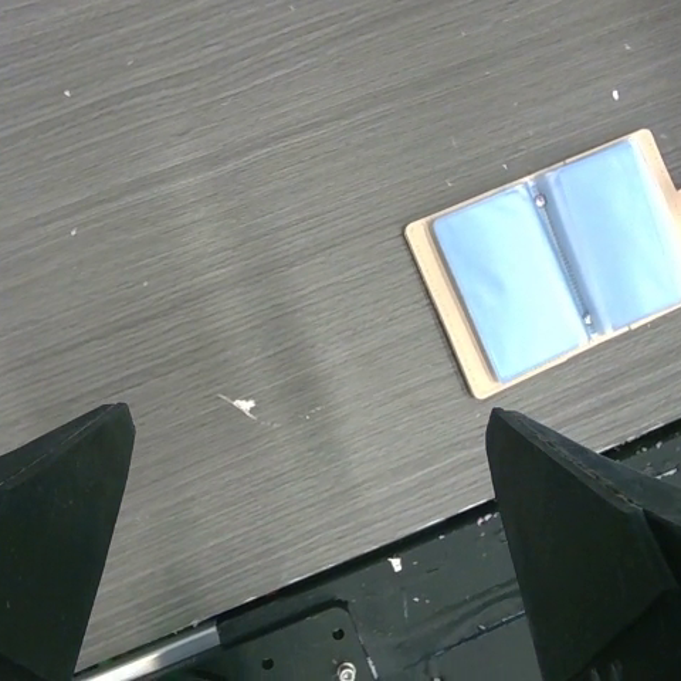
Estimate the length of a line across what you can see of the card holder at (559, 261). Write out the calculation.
True size ~ 9.8 cm
Edge pixels: (563, 162), (631, 325)
Apparent size = sqrt((631 - 563)**2 + (325 - 162)**2) = 177 px
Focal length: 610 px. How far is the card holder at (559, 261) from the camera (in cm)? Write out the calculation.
Depth = focal length * true size / apparent size = 610 * 9.8 / 177 = 33.8 cm
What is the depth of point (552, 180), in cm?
34.1
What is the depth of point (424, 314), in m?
0.34
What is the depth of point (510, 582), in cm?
34.5
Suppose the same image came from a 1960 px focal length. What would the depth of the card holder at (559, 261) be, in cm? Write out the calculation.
Depth = focal length * true size / apparent size = 1960 * 9.8 / 177 = 108.5 cm
